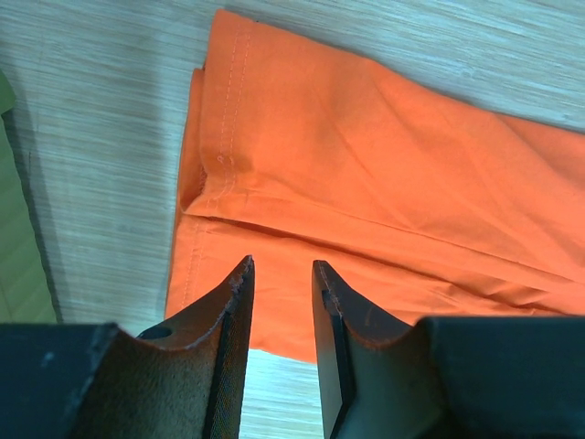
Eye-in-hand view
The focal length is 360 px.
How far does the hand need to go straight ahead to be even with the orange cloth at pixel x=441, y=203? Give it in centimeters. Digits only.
7
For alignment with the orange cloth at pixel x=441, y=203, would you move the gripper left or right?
right
